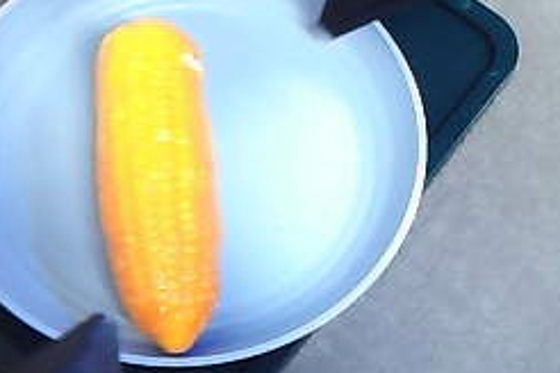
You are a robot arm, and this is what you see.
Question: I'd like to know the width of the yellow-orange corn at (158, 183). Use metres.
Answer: 0.048 m

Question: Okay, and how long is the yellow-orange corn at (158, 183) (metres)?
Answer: 0.145 m

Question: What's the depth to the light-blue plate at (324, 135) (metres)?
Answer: 0.472 m

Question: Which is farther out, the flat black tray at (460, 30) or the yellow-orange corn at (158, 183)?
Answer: The flat black tray

